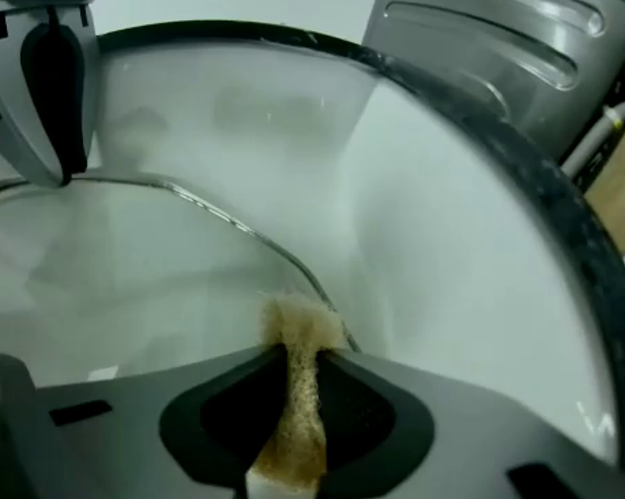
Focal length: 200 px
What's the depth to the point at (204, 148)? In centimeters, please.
13.5cm.
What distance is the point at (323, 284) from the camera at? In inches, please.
6.2in.
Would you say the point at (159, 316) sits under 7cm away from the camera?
No.
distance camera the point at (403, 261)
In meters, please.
0.117m.
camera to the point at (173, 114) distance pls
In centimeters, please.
11.8cm.
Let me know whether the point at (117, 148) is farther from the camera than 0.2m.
No.
